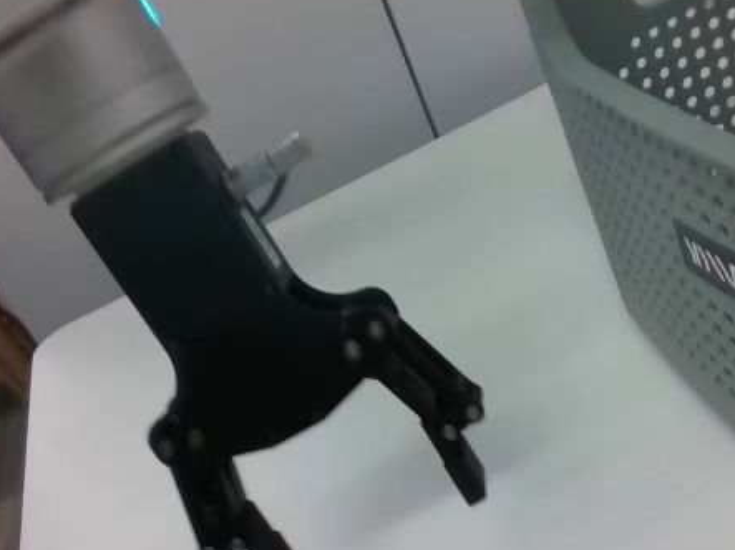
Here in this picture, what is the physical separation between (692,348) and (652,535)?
0.076m

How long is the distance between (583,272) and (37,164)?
0.322 metres

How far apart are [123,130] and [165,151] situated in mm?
14

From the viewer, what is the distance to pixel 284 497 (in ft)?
1.614

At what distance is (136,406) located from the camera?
629 millimetres

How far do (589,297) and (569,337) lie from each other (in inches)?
1.30

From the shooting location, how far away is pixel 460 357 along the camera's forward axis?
53.1 cm

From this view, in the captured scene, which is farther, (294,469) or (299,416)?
(294,469)

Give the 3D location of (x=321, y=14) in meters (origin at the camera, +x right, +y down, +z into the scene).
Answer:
(-0.035, -0.200, 0.789)

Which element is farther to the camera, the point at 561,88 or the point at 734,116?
the point at 734,116

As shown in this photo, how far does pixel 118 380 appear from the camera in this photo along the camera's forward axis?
67.0cm

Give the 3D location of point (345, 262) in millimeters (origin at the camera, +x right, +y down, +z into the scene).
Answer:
(-14, -8, 677)

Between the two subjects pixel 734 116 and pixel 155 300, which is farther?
pixel 734 116

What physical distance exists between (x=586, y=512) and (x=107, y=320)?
457 millimetres

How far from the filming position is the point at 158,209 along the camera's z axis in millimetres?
325

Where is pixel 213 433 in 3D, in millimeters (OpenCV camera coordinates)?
(-53, 55, 349)

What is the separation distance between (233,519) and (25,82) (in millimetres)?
168

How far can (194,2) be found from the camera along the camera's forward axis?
77.1cm

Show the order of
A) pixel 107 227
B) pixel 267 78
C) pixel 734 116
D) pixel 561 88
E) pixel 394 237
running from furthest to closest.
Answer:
pixel 267 78 → pixel 394 237 → pixel 734 116 → pixel 561 88 → pixel 107 227

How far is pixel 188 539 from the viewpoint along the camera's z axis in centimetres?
49.6

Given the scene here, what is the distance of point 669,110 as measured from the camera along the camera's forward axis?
316 millimetres

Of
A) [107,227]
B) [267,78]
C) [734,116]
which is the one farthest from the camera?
[267,78]

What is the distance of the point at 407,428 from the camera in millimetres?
498
